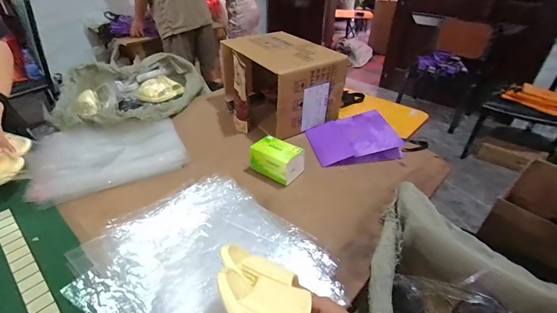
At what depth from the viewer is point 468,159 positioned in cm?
182.5

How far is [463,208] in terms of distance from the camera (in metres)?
1.638

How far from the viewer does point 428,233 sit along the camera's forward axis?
61.8 centimetres

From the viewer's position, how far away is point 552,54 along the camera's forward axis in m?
1.663

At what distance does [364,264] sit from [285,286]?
0.275 m

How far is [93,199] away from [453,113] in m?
2.272

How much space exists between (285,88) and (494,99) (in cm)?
147.1

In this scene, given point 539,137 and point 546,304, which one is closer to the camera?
point 546,304

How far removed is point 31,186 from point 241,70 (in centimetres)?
62.1

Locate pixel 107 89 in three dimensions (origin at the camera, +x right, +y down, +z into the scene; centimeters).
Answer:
(-66.7, -26.1, 115.1)

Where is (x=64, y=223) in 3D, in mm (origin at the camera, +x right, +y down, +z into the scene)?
(-487, 154, 666)

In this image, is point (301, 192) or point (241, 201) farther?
point (301, 192)

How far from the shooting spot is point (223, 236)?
64.2 cm

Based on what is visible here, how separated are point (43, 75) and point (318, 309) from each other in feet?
7.259

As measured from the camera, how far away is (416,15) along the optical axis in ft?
7.168

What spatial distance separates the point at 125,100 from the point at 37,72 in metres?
1.129

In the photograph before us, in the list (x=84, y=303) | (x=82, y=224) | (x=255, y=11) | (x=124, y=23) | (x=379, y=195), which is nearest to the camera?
(x=84, y=303)

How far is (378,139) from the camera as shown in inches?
35.70

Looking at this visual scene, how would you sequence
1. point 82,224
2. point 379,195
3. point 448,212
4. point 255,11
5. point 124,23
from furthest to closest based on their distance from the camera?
point 255,11 → point 124,23 → point 448,212 → point 379,195 → point 82,224

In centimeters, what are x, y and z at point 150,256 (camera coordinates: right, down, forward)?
(-25.3, 19.8, 57.9)

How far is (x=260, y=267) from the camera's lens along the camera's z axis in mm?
452

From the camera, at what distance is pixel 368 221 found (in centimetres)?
73.6

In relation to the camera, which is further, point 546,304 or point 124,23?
point 124,23
